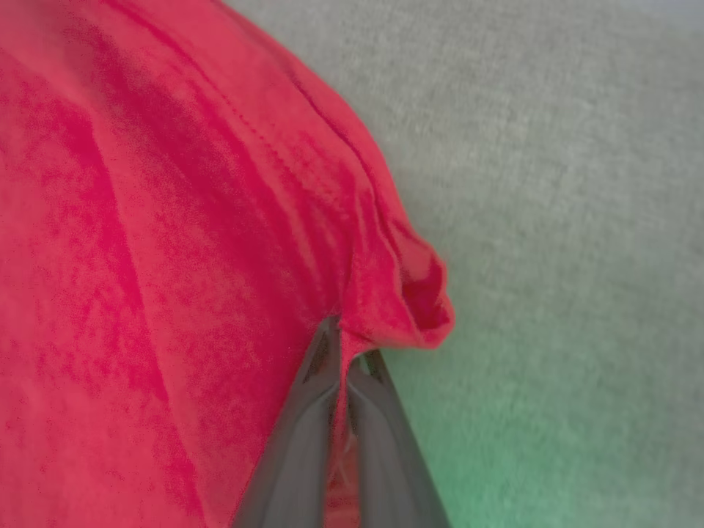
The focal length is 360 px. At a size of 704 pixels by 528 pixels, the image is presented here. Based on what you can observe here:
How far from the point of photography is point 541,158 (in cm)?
11.7

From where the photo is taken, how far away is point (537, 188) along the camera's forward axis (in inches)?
4.55

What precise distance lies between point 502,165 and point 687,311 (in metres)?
0.072

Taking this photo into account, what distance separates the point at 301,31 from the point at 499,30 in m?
0.067

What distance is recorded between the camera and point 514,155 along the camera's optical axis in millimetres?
117

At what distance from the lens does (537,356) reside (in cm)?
11.1

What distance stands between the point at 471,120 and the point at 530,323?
0.067 metres

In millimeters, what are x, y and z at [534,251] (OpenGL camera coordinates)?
(56, 4, -113)

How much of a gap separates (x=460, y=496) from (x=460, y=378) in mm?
34

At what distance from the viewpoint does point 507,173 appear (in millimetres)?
116

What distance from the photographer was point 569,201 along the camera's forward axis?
0.115 metres

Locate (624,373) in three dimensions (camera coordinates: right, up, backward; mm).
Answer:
(82, -33, -110)

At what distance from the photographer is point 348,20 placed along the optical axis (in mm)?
122

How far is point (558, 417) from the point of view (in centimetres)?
11.0

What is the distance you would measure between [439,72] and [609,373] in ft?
0.354

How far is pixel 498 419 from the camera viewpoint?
0.362 feet

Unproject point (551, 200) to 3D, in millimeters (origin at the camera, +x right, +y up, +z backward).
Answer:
(62, 20, -115)

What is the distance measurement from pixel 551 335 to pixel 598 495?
0.163ft
